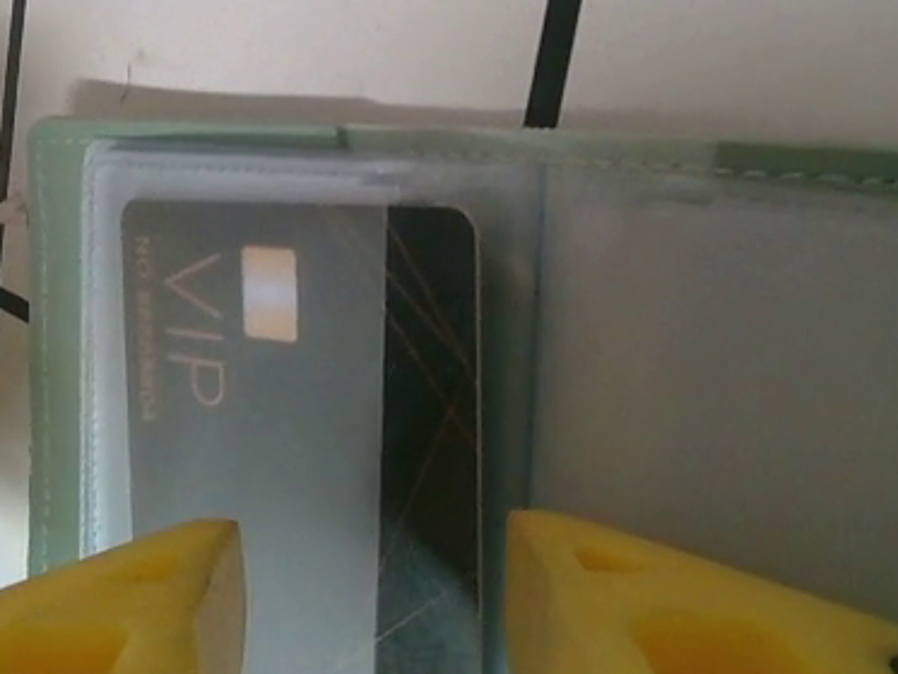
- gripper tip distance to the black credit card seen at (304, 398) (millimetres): 26
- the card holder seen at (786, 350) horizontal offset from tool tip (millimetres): 38 right
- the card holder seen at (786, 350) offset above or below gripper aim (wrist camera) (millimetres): 22 up
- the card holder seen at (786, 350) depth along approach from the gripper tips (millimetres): 5
